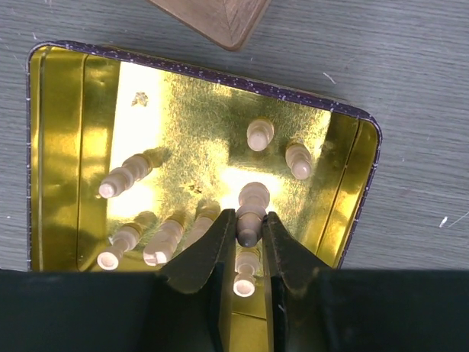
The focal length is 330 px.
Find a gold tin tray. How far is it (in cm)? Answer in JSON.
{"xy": [120, 101], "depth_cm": 20.4}
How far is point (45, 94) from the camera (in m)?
0.163
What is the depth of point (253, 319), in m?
0.251
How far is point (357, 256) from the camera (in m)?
0.234
